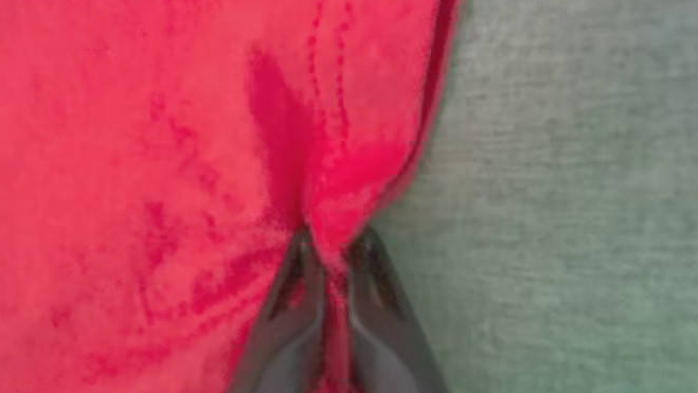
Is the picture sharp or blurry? The picture is rather blurry, with soft edges and little fine detail.
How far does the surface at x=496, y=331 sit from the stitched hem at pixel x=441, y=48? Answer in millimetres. approximately 49 millimetres
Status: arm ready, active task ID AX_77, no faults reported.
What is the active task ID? AX_77
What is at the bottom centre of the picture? The dark fingers of a gripper are there.
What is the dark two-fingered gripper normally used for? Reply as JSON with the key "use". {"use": "grasping and holding objects"}
